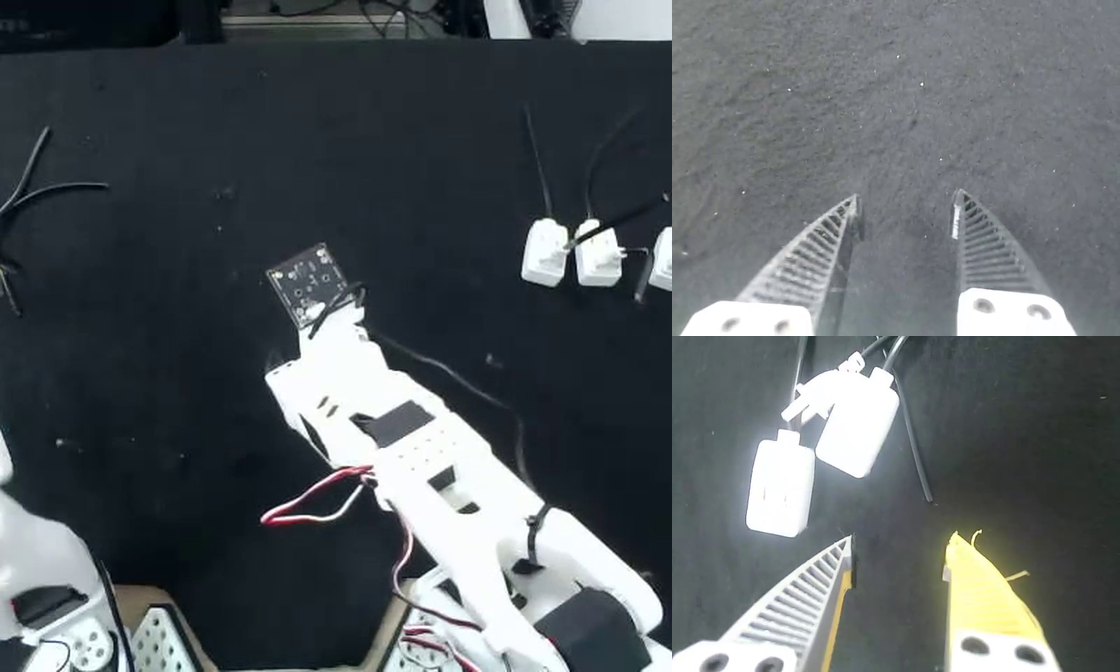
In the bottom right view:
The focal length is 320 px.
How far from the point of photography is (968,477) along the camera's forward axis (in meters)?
0.173

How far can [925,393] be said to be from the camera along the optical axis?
16.9 cm

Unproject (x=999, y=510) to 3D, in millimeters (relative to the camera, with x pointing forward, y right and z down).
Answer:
(174, 61, 6)

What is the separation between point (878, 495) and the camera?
178 mm

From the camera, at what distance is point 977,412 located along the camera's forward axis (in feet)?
0.554

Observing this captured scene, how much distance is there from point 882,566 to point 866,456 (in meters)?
0.065

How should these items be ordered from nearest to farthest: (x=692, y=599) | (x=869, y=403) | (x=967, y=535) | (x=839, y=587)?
(x=839, y=587), (x=869, y=403), (x=967, y=535), (x=692, y=599)

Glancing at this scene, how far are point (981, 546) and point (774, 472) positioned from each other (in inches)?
4.67

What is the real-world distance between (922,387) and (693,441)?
0.136 m

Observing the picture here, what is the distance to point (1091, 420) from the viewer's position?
16.6 cm

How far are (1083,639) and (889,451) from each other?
0.154 m

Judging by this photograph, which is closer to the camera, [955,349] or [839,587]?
[839,587]

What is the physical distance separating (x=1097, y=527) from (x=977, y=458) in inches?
2.95

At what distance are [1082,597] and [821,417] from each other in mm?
177

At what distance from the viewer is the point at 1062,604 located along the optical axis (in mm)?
180

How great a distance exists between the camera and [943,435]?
6.75 inches

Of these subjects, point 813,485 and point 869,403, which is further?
point 813,485

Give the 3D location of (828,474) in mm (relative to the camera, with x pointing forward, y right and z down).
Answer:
(179, -33, -14)

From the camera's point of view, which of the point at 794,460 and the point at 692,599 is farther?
the point at 692,599

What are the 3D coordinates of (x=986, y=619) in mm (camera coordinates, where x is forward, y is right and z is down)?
(85, 26, 32)

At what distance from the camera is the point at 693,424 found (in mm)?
187

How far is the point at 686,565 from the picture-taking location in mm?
198

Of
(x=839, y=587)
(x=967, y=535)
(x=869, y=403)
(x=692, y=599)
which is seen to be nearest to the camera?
(x=839, y=587)
